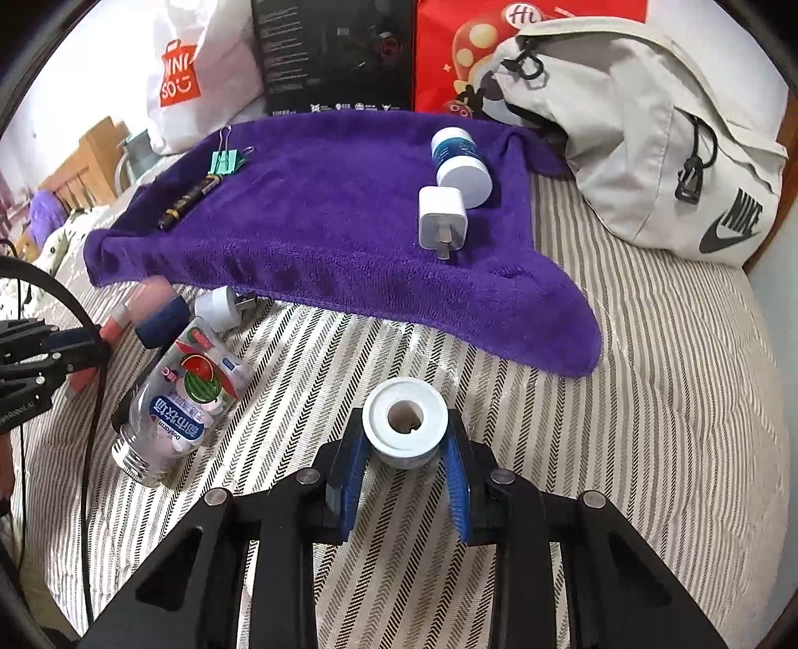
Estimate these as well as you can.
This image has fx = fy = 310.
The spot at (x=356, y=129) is 2.2 cm above the bed.
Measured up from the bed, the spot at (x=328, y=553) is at 0.0 cm.
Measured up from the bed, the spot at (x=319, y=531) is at 5.0 cm.
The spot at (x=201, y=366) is 2.7 cm above the bed.
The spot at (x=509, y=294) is 3.7 cm above the bed.
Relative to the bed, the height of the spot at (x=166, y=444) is 1.7 cm.
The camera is 12.6 cm above the bed.
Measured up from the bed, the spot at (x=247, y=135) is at 2.6 cm.
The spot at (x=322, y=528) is 5.1 cm above the bed.
